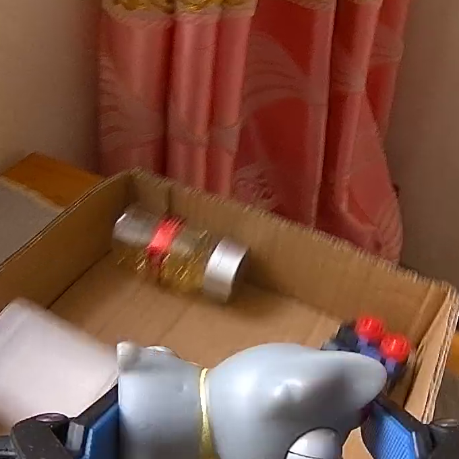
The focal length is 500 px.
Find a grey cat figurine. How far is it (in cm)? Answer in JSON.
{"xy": [273, 412], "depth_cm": 10.7}
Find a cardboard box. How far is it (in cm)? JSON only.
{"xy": [307, 281], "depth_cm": 34.6}
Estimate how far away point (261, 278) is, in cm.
36.0
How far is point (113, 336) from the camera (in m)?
0.32
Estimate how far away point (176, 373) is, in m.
0.12
